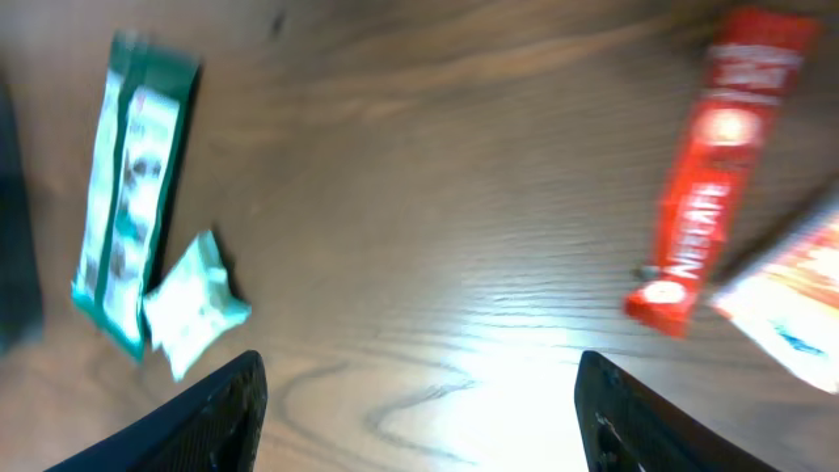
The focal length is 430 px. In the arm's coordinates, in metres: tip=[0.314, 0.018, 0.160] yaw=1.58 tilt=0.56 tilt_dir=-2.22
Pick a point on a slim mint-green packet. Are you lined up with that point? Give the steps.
Slim mint-green packet: pixel (140, 133)
Where the gripper would land: (548, 269)
Offset right in the image ≈ -0.356 m
Offset up in the image ≈ 0.096 m
Image right, in the arm's axes = (cos(yaw), sin(yaw)) = (cos(1.58), sin(1.58)) = (-0.009, 1.000)
Image up, in the arm's axes = (-sin(yaw), cos(yaw)) = (-1.000, -0.009)
Move = offset right × image right + offset up × image up = -0.356 × (-0.009, 1.000) + 0.096 × (-1.000, -0.009) = (-0.093, -0.357) m
Goal = tip + move = (0.314, 0.018) + (-0.093, -0.357) = (0.221, -0.339) m
Length of the move = √((-0.093)² + (-0.357)²) = 0.369 m
Lined up (within 0.02 m)? 0.369 ≥ 0.02, so no
